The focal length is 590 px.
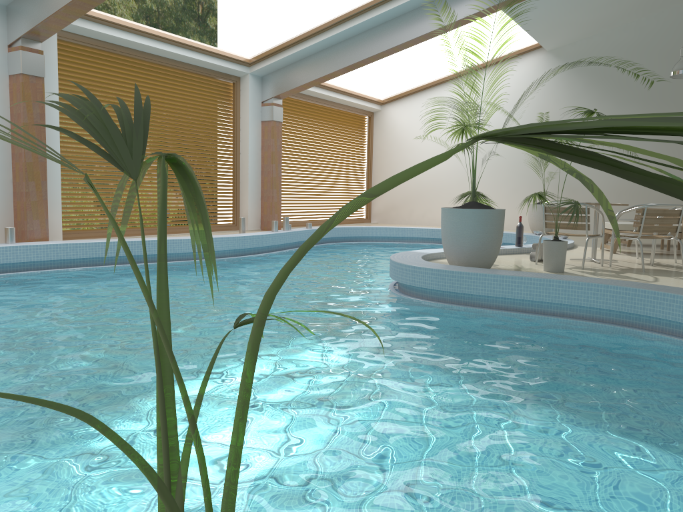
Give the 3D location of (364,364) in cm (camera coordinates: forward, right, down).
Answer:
(357, 14, 65)

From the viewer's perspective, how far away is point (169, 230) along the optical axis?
10.3 meters

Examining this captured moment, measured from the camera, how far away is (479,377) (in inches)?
132

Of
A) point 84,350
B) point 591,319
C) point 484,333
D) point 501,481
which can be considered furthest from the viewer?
point 591,319

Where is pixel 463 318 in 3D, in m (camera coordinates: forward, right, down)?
(4.99, 1.03, 0.53)

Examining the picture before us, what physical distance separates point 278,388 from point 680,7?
13.0 metres

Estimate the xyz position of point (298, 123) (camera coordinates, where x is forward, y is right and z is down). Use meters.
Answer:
(13.75, -1.00, -3.09)

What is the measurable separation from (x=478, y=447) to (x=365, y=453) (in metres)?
0.47

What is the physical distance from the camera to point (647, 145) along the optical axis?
12617mm

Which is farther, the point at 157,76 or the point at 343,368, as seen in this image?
the point at 157,76

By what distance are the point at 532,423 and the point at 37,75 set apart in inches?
297

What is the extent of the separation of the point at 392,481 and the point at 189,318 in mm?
3015

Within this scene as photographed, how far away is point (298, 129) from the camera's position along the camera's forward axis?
13.6m

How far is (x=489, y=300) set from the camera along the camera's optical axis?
5.46 meters

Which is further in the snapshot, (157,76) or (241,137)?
(241,137)

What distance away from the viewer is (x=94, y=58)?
9.15 metres

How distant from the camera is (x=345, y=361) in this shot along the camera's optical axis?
11.9 feet

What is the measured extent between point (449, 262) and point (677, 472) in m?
4.05

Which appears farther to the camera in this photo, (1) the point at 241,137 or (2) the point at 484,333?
(1) the point at 241,137

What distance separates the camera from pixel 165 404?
35cm

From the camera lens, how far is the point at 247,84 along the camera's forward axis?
11.5m

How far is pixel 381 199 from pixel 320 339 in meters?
12.2

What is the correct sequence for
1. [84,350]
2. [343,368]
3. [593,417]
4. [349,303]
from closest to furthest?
[593,417], [343,368], [84,350], [349,303]
